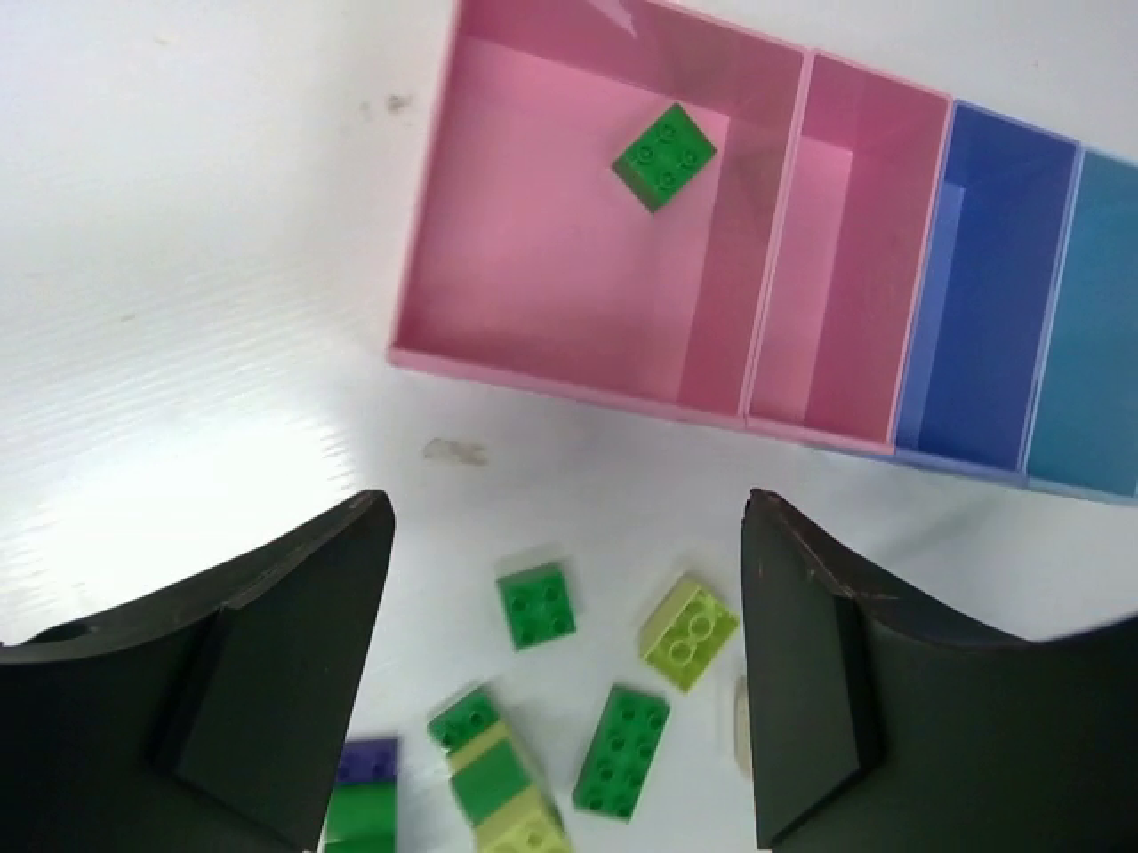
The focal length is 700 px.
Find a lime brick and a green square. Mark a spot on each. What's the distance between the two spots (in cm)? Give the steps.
Lime brick: pixel (689, 629), depth ≈ 34.9 cm
Green square: pixel (673, 150), depth ≈ 33.6 cm
Difference across the image ≈ 23.5 cm
Depth difference = 34.9 - 33.6 = 1.3 cm
Straight-line distance = sqrt(difference across the image^2 + depth difference^2) = sqrt(23.5^2 + 1.3^2) = 23.5 cm
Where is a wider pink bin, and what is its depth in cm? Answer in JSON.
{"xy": [546, 285], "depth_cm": 34.4}
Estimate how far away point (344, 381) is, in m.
0.327
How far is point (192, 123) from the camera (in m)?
0.308
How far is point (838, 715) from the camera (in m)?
0.080
